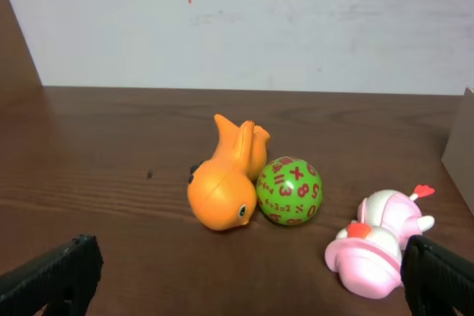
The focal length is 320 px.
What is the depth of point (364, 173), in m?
0.398
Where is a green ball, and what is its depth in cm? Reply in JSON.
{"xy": [289, 194], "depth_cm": 29.4}
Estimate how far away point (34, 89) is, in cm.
69.6
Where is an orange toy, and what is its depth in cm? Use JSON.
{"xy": [220, 189], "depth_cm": 29.5}
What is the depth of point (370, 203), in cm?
28.9
